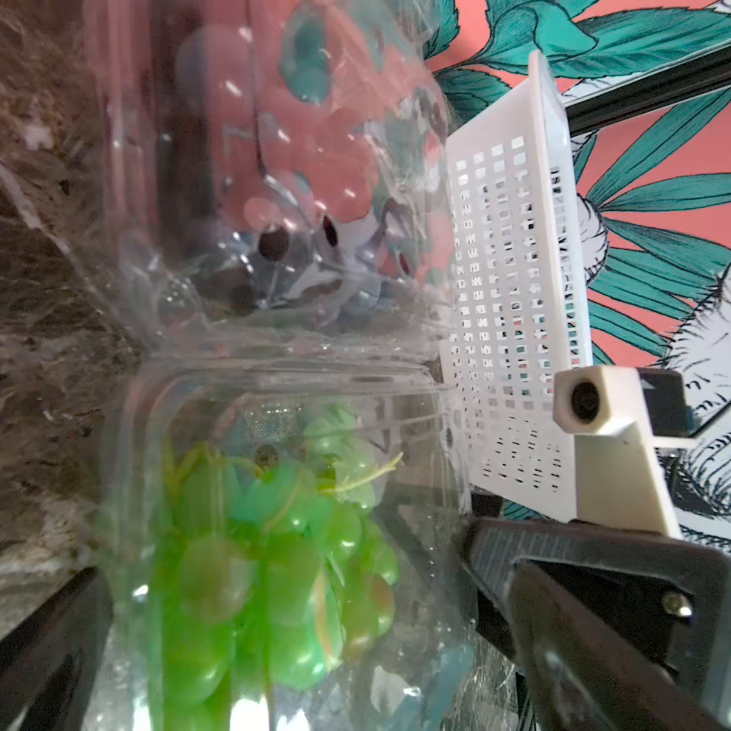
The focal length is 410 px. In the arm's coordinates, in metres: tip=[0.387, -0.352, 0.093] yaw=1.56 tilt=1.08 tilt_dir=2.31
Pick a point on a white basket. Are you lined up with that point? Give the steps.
White basket: pixel (519, 336)
Going straight down, the gripper lands at: (129, 539)
Offset right in the picture: about 0.256 m
Offset up in the picture: about 0.099 m
Picture right, in the arm's axes = (cos(yaw), sin(yaw)) = (cos(1.56), sin(1.56)) = (0.011, 1.000)
Picture up, in the arm's axes = (-sin(yaw), cos(yaw)) = (-1.000, 0.011)
Move = offset right * picture right + offset up * picture up = 0.256 * (0.011, 1.000) + 0.099 * (-1.000, 0.011) = (-0.096, 0.257) m
Goal = tip + move = (0.387, -0.352) + (-0.096, 0.257) = (0.291, -0.095) m
Length of the move = sqrt((-0.096)^2 + 0.257^2) = 0.274 m
Lined up (within 0.02 m)? 0.274 >= 0.02, so no
